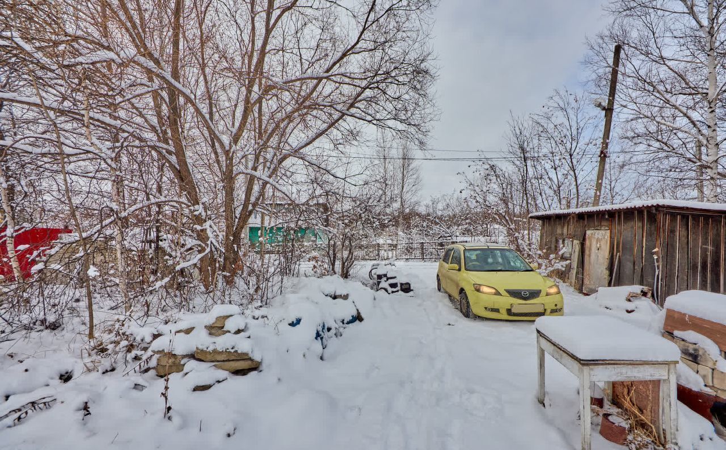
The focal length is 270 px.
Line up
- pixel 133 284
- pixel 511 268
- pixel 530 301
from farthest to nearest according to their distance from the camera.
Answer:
pixel 511 268, pixel 530 301, pixel 133 284

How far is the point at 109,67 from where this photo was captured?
3.65m

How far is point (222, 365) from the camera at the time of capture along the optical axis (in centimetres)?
281

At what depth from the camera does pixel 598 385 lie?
99.3 inches

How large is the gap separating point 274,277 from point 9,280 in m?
3.36

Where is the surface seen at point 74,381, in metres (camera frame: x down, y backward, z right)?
(1.45, -2.45, -2.67)

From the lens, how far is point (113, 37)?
144 inches

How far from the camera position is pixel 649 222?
6.66m

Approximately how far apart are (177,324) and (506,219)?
11.6m

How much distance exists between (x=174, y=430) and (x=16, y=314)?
309 centimetres

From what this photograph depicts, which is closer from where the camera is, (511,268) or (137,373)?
(137,373)

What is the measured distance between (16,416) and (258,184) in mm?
4544

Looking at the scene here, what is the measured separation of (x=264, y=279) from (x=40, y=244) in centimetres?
265

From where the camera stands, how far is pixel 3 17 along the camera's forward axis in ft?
8.55

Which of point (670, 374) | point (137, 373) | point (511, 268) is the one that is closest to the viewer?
point (670, 374)

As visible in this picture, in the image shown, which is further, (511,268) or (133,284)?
(511,268)

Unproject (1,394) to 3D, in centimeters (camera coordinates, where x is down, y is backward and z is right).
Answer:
(140, -219, -299)

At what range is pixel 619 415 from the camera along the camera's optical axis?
220 cm

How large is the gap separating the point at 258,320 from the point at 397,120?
5792 mm

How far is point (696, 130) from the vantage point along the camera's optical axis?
401 inches

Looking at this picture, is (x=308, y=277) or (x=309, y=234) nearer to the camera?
(x=308, y=277)

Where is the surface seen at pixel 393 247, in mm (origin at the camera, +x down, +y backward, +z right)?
(1487, -17828, 2040)

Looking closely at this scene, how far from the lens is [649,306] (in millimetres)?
5395
